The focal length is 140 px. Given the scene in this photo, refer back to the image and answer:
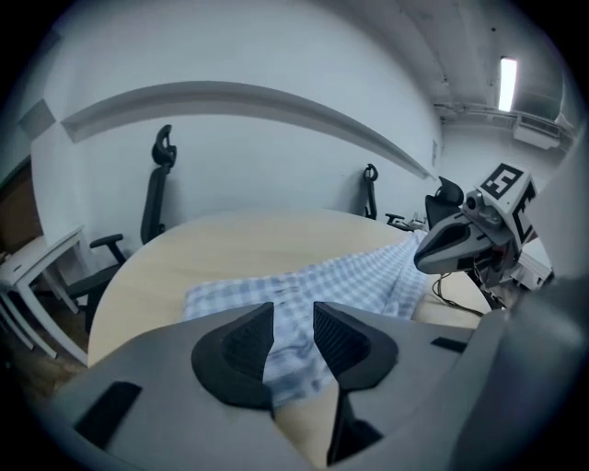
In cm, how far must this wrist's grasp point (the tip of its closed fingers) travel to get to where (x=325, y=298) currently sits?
10.5

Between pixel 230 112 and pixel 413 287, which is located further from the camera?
pixel 230 112

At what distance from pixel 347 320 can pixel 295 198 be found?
1.13m

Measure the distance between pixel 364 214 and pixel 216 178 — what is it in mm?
1634

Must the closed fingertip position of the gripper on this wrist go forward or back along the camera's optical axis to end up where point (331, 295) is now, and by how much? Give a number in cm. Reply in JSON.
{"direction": "forward", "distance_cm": 9.4}

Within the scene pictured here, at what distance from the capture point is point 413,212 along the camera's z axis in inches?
97.19

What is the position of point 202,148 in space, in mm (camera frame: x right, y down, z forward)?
(-595, -545, 698)

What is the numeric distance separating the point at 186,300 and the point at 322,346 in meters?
0.20

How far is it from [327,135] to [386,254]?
3.836 ft

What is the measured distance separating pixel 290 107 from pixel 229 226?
102.9 cm

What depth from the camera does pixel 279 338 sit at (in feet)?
0.45

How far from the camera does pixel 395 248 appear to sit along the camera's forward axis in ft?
1.22

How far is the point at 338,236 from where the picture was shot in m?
0.44

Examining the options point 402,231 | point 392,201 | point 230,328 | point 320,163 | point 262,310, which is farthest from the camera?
point 392,201

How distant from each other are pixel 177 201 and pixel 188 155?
0.30m

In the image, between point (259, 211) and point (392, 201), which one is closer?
point (259, 211)

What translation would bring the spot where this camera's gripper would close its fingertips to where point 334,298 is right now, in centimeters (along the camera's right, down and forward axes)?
(5.1, 4.5, 8.9)

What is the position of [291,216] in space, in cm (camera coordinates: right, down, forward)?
(-2.2, -7.9, 60.6)

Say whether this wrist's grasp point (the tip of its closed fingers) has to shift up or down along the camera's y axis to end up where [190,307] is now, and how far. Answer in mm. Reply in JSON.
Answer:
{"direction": "down", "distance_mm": 47}

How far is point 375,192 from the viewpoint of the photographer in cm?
161.1

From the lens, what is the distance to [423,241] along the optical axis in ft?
0.56

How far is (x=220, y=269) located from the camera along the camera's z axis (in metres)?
0.25

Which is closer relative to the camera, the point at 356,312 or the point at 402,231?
the point at 356,312

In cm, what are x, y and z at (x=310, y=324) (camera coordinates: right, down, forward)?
(1.8, 11.4, 15.8)

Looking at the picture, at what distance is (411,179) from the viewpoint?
200.6cm

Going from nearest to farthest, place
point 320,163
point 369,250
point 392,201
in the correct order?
point 369,250 < point 320,163 < point 392,201

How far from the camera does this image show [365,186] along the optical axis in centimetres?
149.0
